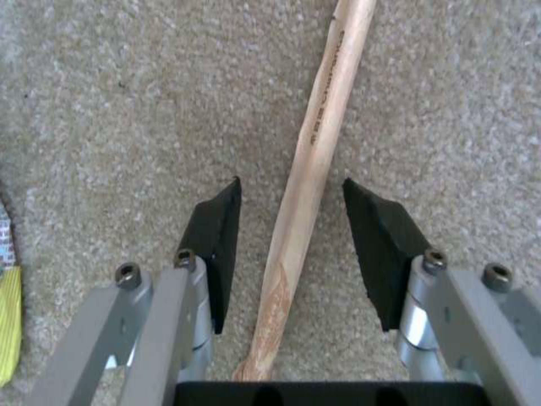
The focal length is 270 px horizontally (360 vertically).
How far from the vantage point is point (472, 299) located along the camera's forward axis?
2.56 inches

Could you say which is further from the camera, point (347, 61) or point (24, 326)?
point (24, 326)

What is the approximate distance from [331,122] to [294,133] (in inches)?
0.73

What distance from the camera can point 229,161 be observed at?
0.442 ft

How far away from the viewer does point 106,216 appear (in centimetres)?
14.2

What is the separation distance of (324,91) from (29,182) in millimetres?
155

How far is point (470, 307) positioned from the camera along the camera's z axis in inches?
2.49

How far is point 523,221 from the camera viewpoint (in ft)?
0.423

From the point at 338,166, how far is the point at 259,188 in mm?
39

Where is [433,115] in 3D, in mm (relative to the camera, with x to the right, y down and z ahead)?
(75, -30, 125)

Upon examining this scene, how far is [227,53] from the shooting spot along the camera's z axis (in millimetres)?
128

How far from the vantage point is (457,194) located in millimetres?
129

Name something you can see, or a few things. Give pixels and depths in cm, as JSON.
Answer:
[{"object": "wooden stick", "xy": [310, 153], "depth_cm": 12.6}]

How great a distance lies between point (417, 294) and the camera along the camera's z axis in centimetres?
8.0

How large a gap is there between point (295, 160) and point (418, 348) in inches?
2.97

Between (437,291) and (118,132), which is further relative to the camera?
(118,132)

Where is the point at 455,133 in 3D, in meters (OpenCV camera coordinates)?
(0.085, -0.024, 0.126)

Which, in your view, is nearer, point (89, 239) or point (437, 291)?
point (437, 291)
